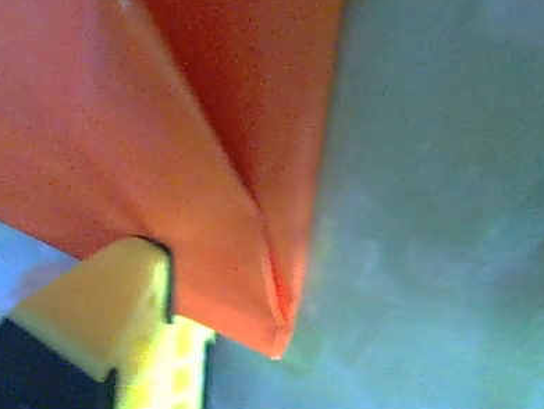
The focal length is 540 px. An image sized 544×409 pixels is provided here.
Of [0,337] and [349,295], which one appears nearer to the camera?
[349,295]

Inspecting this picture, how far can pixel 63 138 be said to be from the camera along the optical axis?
156mm

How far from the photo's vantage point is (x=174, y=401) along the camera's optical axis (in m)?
0.161

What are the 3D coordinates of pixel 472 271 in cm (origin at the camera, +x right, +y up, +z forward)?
(3.6, -1.2, 9.5)

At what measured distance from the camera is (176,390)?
16.1 centimetres

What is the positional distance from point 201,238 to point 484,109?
8.6 cm

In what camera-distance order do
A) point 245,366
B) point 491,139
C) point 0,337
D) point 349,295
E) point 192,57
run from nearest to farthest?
point 491,139 → point 192,57 → point 349,295 → point 0,337 → point 245,366

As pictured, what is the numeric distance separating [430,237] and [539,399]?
1.72 inches

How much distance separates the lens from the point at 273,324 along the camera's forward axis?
5.67 inches

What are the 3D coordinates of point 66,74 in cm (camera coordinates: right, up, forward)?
(-4.9, 3.1, 13.5)

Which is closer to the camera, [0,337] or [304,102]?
[304,102]

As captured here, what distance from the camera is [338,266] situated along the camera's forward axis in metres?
0.120

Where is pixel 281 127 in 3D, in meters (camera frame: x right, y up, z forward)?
(0.002, 0.014, 0.102)

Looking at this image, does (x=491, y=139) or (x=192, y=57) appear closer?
(x=491, y=139)

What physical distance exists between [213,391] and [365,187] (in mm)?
165

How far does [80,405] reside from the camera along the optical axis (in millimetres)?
135

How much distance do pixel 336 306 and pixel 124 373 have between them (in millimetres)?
56

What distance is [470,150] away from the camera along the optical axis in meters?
0.080

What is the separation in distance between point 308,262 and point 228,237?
2.1cm

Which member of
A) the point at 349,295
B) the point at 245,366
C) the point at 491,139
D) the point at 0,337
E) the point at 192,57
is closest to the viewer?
the point at 491,139

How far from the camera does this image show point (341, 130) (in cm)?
9.5

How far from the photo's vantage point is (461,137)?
0.263 ft

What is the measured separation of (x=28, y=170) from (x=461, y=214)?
0.140m
